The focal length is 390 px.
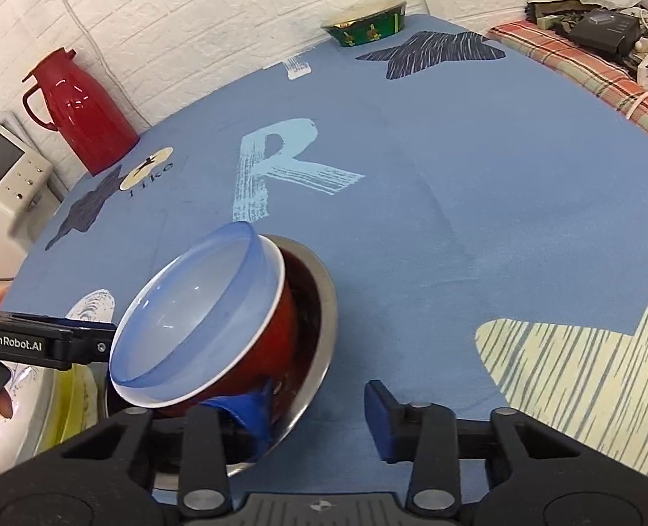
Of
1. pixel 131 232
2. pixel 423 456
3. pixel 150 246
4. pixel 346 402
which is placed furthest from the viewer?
pixel 131 232

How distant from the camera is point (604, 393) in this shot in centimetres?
13.4

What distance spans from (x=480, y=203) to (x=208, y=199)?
0.271 metres

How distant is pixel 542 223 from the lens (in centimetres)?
21.1

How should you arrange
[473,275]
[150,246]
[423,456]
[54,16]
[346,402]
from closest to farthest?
[423,456], [346,402], [473,275], [150,246], [54,16]

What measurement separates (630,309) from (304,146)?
328 mm

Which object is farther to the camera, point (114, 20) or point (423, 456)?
point (114, 20)

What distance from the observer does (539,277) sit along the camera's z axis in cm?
18.8

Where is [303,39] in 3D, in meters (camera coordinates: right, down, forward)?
(-0.043, -0.475, 0.733)

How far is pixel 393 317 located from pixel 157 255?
25.2cm

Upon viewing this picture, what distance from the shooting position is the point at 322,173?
0.337m

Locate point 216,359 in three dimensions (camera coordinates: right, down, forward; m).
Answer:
(-0.038, 0.034, 0.132)

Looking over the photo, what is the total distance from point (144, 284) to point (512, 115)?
0.363 metres

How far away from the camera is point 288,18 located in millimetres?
699

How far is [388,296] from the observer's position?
220 mm

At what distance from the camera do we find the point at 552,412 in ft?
0.458

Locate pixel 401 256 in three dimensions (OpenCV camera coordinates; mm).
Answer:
(47, -4, 236)

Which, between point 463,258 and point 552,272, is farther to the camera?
point 463,258

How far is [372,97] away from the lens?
0.420 metres

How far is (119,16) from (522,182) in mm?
836

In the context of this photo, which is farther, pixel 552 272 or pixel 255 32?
pixel 255 32

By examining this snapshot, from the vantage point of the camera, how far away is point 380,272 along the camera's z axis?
0.233m

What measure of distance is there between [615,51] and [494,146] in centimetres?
47.4
